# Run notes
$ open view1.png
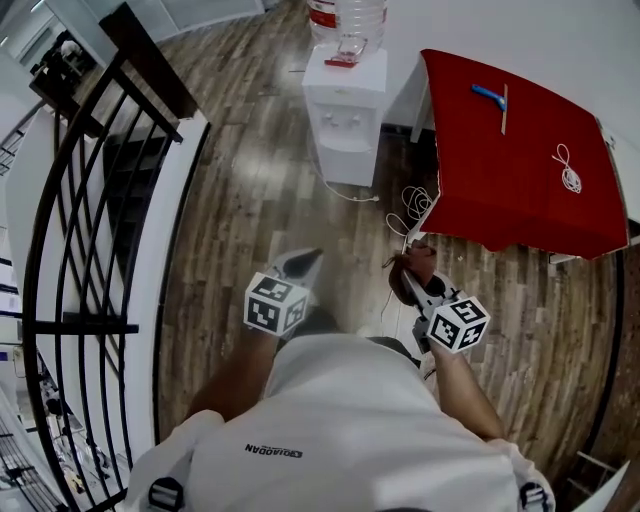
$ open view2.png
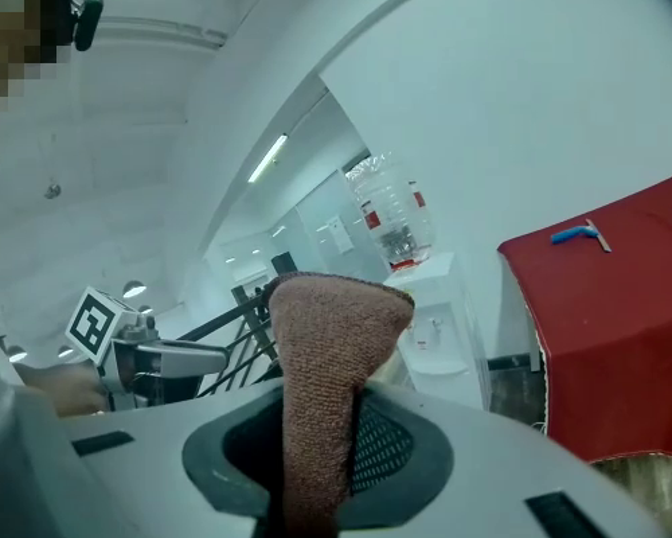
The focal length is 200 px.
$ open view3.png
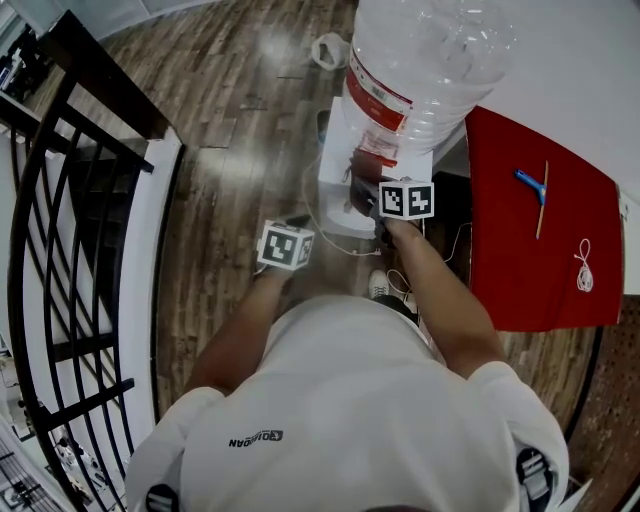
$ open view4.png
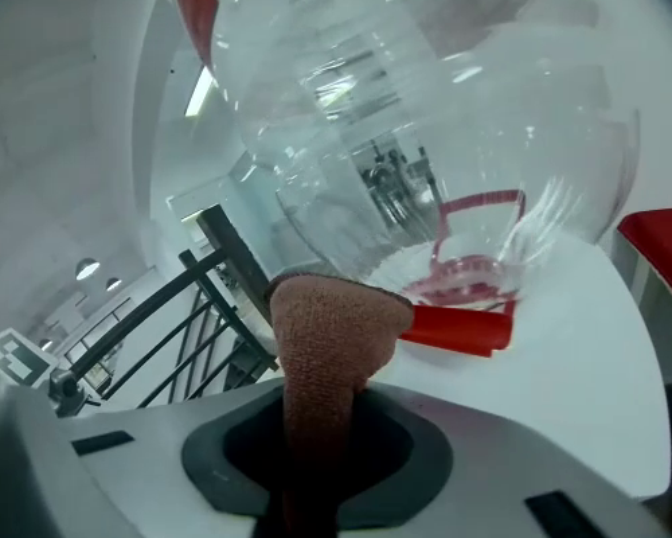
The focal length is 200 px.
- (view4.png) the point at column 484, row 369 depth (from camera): 0.1 meters
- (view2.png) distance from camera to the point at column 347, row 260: 3.8 meters
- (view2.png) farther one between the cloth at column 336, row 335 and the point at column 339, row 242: The point at column 339, row 242
